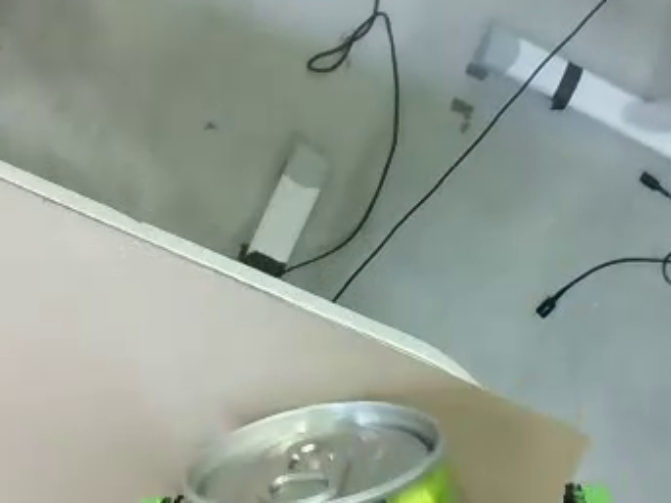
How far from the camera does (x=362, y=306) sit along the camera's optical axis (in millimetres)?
1053

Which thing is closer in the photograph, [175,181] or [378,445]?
[378,445]

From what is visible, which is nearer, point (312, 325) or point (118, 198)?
point (312, 325)

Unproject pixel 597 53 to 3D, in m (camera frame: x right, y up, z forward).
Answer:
(0.398, 0.308, 1.002)

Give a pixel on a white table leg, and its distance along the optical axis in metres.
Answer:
(593, 98), 0.978 metres

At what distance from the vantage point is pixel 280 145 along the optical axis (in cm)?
102.6

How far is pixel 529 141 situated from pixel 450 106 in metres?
0.129

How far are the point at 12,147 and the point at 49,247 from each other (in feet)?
3.238

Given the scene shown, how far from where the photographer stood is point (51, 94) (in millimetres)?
1017

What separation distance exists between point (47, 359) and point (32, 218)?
0.034 meters

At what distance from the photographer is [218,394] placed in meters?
0.161

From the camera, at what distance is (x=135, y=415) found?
0.533 feet

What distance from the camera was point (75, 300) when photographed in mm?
159

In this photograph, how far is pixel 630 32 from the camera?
997 millimetres

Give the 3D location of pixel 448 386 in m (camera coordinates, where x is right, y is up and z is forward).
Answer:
(0.026, -0.031, 0.161)

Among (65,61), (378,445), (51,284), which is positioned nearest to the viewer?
(378,445)

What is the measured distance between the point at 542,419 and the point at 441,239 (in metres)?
0.886

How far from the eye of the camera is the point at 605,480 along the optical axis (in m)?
1.087

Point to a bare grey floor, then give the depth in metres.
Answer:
[184,38], 1.006 metres
